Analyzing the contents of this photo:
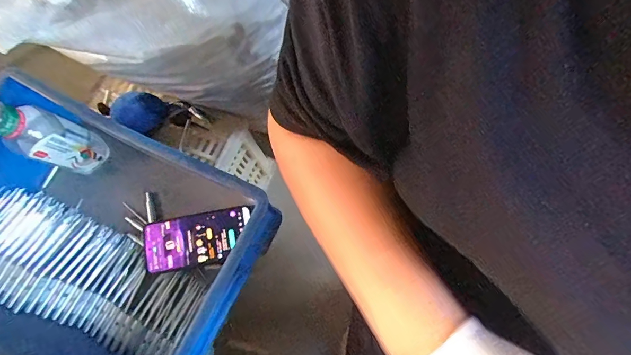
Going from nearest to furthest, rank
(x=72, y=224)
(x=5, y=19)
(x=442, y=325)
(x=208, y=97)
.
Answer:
(x=442, y=325), (x=5, y=19), (x=208, y=97), (x=72, y=224)

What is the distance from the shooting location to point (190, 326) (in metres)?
0.520

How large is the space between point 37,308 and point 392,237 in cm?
51.3

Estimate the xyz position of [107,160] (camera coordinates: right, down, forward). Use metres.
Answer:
(-0.337, -0.028, 0.597)

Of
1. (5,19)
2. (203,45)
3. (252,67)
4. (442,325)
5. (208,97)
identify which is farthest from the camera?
(208,97)

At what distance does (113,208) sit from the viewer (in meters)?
0.592

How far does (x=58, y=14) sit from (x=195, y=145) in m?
0.336

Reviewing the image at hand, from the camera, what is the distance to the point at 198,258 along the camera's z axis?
53.8cm

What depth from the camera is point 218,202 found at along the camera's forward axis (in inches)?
24.62

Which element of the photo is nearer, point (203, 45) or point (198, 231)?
point (203, 45)

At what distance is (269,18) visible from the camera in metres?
0.407

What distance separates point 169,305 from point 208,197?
179 mm

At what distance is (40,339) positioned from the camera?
0.494 metres

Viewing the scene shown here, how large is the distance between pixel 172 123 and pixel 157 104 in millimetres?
42

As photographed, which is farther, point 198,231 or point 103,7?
point 198,231

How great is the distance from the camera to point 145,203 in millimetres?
594

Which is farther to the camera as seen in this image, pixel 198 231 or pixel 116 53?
pixel 198 231

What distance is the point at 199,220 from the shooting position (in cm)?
55.2

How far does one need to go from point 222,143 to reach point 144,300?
27.1cm

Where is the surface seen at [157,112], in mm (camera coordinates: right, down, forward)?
(-263, -108, 615)

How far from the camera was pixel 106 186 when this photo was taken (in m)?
0.600

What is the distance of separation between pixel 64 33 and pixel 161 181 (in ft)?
1.050

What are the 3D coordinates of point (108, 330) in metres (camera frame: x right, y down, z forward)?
(-0.292, 0.216, 0.522)
